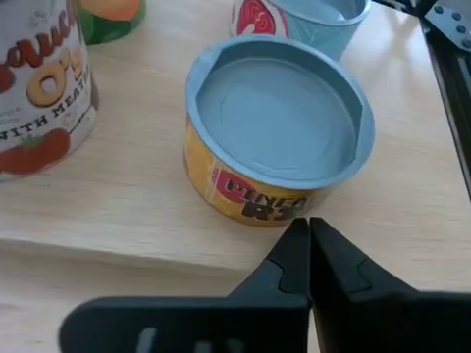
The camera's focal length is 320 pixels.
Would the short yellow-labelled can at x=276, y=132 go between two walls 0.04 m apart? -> No.
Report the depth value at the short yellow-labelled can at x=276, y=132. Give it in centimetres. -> 10.8
